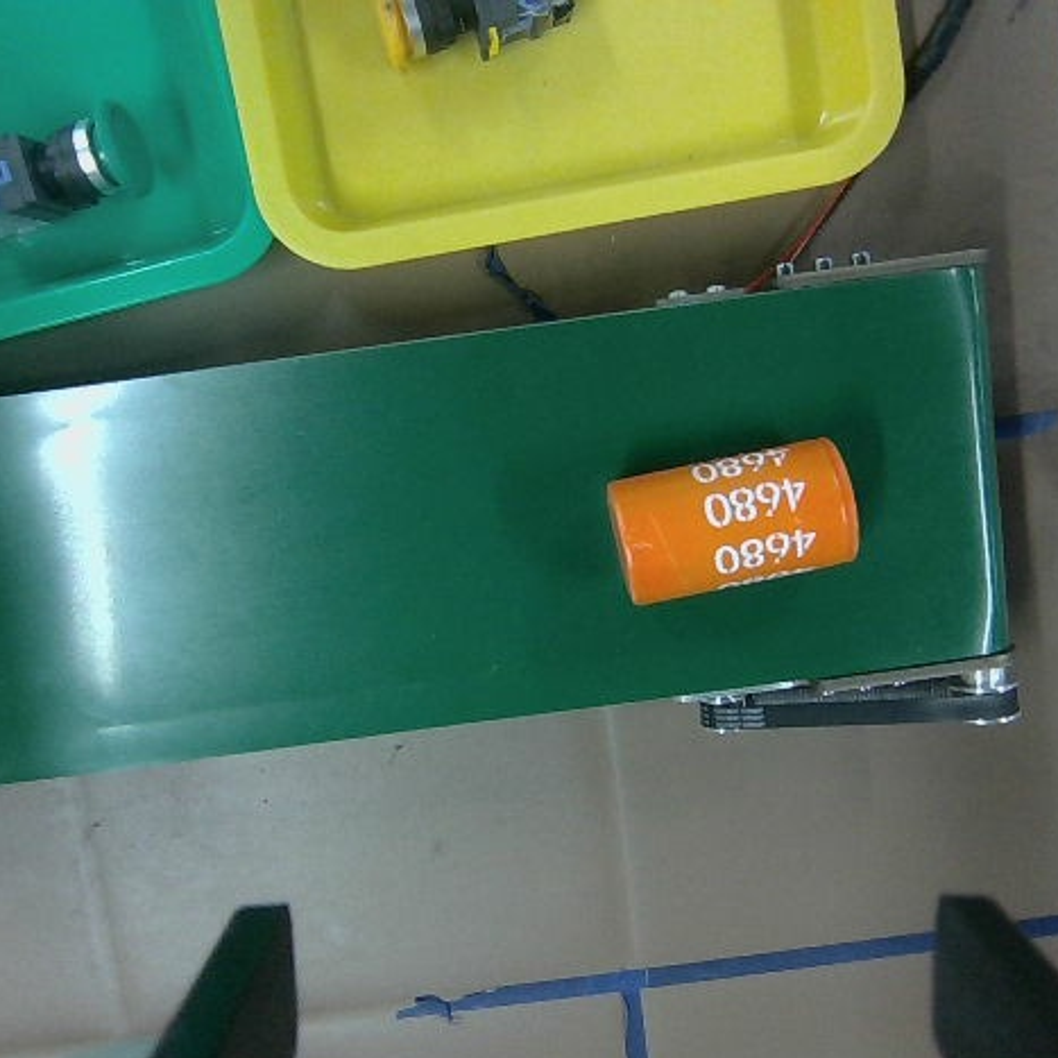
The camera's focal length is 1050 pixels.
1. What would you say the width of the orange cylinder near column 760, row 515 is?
About 4.7cm across.
